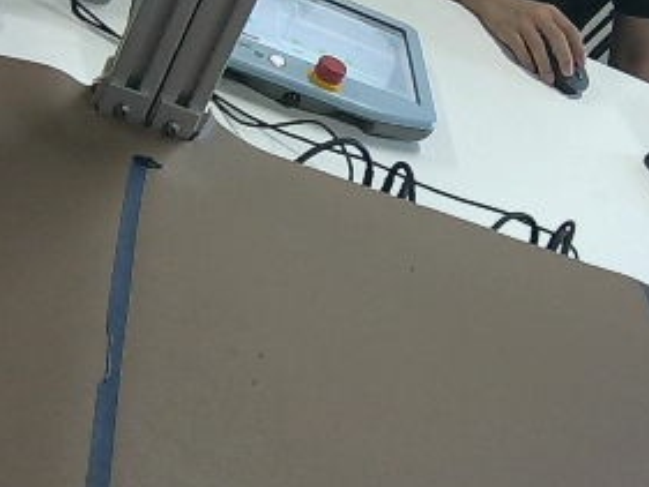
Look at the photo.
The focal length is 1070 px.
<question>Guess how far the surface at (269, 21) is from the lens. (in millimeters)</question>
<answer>Around 1050 mm.</answer>
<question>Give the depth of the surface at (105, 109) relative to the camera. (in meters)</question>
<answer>Around 0.66 m.</answer>
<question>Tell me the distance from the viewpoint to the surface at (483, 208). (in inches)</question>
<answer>Around 40 in.</answer>
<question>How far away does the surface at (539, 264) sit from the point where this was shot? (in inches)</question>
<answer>Around 30 in.</answer>
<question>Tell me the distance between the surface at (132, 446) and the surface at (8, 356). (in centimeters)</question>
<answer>Around 7 cm.</answer>
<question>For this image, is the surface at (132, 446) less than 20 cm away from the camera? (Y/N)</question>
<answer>N.</answer>
